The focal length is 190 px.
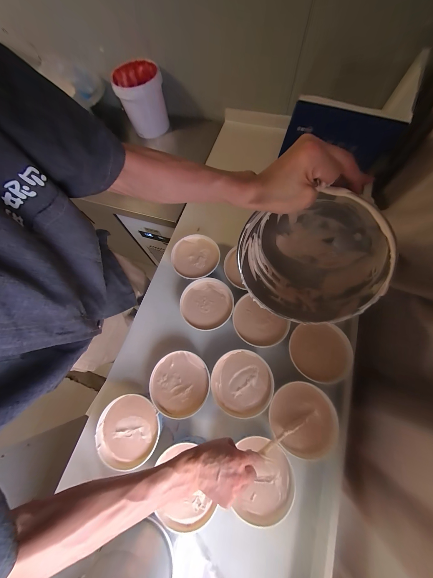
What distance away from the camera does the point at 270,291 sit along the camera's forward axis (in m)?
0.425

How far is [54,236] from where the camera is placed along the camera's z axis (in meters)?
0.254

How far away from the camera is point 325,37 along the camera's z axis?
423mm

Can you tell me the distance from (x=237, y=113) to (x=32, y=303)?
1075 mm

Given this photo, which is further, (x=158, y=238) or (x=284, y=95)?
(x=158, y=238)

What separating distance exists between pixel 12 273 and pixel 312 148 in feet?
1.073

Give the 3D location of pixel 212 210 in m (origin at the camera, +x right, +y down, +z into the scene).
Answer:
(-0.011, -0.276, 0.686)

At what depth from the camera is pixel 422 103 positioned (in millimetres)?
638

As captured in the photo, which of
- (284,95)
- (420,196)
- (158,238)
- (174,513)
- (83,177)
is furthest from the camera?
(158,238)

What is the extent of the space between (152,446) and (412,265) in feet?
2.642

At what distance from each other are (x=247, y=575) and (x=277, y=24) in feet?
3.756

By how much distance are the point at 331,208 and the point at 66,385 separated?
1864mm

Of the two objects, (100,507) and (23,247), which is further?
(100,507)

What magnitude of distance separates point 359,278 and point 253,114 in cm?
90.2

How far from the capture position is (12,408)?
0.201 meters

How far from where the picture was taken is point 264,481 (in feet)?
1.432

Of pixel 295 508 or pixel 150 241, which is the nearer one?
pixel 295 508

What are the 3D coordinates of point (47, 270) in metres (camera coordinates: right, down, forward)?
(-0.191, -0.021, 0.221)

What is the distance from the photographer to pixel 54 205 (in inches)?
9.06

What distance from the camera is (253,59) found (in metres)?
0.491

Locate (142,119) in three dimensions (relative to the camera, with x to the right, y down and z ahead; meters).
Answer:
(-0.325, -0.747, 0.862)

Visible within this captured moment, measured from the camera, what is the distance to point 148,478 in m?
0.313

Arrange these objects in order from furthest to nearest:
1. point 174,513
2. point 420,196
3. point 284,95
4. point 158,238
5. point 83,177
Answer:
point 158,238 > point 284,95 > point 420,196 > point 174,513 > point 83,177
